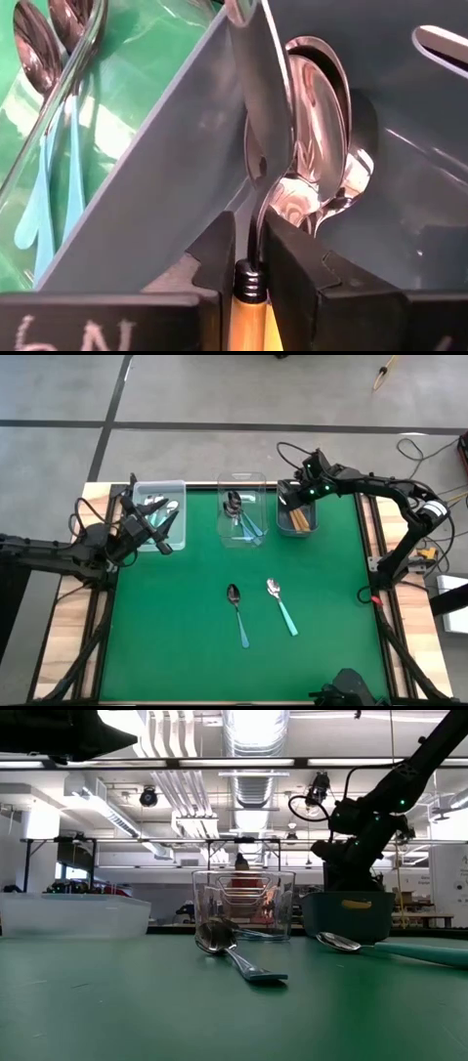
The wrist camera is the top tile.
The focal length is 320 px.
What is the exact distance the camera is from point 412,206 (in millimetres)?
144

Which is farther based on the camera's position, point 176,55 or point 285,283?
point 176,55

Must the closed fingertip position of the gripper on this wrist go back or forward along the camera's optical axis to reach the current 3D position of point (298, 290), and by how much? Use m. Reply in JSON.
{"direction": "back", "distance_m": 0.038}

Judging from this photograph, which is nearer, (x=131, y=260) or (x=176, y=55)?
(x=131, y=260)

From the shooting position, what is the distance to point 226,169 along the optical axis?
16.5 centimetres

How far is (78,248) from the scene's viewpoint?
119mm

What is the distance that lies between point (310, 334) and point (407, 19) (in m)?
0.091

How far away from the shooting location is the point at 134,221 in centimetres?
13.5

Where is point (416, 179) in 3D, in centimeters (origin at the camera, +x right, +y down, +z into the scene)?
(8.2, 0.2, 14.4)

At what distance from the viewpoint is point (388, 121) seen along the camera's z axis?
148 millimetres

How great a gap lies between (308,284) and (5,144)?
11.10 inches

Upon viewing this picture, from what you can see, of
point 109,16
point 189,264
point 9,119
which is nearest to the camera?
point 189,264

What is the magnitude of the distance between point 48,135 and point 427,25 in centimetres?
23.6

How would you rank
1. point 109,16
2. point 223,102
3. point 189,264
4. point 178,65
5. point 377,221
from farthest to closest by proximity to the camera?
point 109,16 → point 178,65 → point 377,221 → point 223,102 → point 189,264

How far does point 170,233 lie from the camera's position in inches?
6.61

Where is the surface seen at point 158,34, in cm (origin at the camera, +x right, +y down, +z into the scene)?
(-5.0, -9.4, 20.9)

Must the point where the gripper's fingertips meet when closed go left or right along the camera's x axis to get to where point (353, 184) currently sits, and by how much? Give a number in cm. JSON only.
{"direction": "right", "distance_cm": 4.7}

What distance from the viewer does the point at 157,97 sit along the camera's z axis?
0.669ft

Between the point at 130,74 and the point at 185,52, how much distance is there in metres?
0.044

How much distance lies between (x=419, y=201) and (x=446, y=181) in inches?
0.54

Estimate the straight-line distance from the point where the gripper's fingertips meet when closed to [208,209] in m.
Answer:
0.069

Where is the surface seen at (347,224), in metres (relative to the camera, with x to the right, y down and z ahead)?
(0.054, 0.023, 0.153)

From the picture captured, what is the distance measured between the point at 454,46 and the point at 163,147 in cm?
9.8

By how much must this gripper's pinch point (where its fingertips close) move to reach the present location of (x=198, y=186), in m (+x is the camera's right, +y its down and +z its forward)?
(-0.025, -0.012, 0.049)

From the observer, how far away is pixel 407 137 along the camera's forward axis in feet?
0.479

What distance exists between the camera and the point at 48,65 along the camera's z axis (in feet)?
0.702

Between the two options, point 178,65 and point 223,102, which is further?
point 178,65
